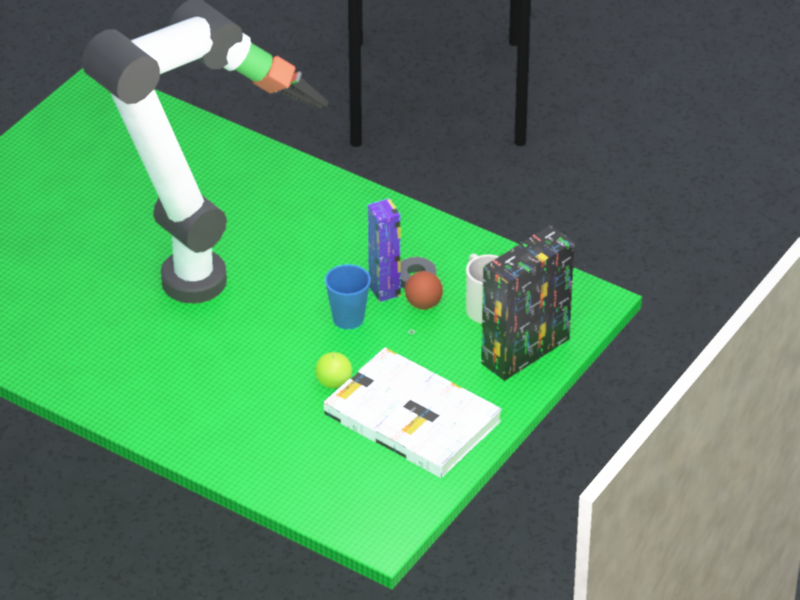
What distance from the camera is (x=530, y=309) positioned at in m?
4.861

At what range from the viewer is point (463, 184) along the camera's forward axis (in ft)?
21.827

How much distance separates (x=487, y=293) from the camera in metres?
4.833

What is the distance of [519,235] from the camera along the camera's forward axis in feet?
21.398

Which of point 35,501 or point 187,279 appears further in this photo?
point 35,501

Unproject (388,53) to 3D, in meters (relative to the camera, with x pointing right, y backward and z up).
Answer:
(-0.028, -7.014, 0.592)

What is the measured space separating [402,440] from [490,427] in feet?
0.514

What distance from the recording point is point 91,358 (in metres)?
4.967

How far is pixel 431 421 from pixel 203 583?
3.602ft

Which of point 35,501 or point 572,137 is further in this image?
point 572,137

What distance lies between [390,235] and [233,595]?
106.9 cm

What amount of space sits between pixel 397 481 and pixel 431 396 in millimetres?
181

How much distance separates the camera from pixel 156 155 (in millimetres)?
4818

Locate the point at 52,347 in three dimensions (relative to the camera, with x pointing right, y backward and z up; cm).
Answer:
(-59.4, -498.7, -8.1)

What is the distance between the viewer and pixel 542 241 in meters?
4.848

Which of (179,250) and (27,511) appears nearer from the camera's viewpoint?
(179,250)

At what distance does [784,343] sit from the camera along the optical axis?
469.0 centimetres
